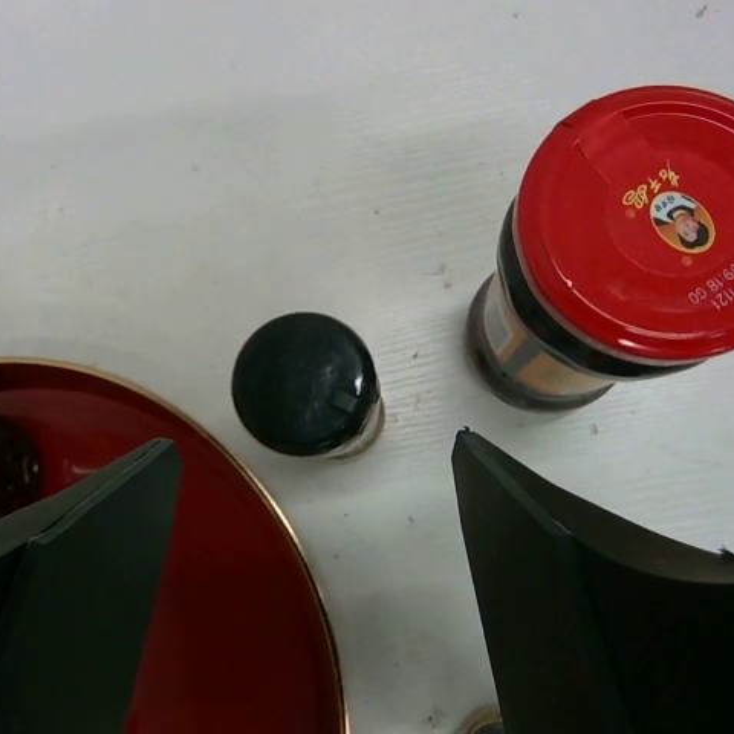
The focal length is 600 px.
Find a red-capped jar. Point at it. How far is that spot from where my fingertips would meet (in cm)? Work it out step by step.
Where the fingertips would meet: at (314, 450), depth ~ 14.9 cm
Red-capped jar: at (659, 243), depth ~ 13.3 cm
Ahead = object depth - fingertip depth = 13.3 - 14.9 = -1.6 cm
Right of the fingertips ~ 7.7 cm
Down from the fingertips ~ -4.8 cm
Straight-line distance = sqrt(ahead**2 + right**2 + down**2) = sqrt((-1.6)**2 + 7.7**2 + (-4.8)**2) = 9.2 cm
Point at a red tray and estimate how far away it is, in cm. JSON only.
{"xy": [242, 649], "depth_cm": 25.2}
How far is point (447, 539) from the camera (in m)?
0.255
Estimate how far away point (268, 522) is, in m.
0.257
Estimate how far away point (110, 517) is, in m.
0.105
